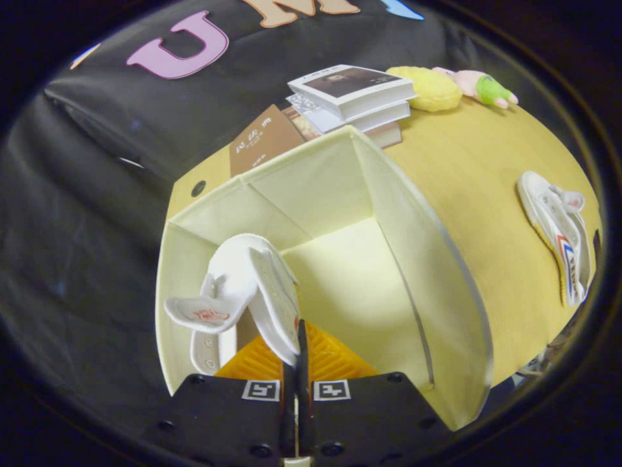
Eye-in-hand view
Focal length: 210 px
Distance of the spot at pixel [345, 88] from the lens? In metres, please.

0.282

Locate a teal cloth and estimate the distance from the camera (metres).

Teal cloth not visible

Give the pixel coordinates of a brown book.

[263, 139]

